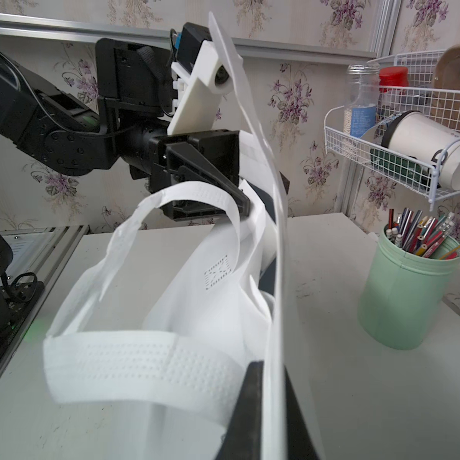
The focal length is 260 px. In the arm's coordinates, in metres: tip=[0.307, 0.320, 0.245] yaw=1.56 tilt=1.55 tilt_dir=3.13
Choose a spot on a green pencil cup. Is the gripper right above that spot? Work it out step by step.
Green pencil cup: pixel (403, 293)
Spot straight below the gripper: (263, 375)
Error right in the image: about 0.203 m
Error up in the image: about 0.219 m
Image right, in the arm's axes = (cos(yaw), sin(yaw)) = (cos(1.56), sin(1.56)) = (0.011, 1.000)
Image up, in the arm's axes = (-sin(yaw), cos(yaw)) = (-1.000, 0.011)
Move = error right * image right + error up * image up = 0.203 * (0.011, 1.000) + 0.219 * (-1.000, 0.011) = (-0.217, 0.205) m
Goal = tip + move = (0.307, 0.320) + (-0.217, 0.205) = (0.090, 0.525) m
Length of the move = sqrt((-0.217)^2 + 0.205^2) = 0.299 m
Lined up (within 0.02 m)? 0.299 >= 0.02, so no
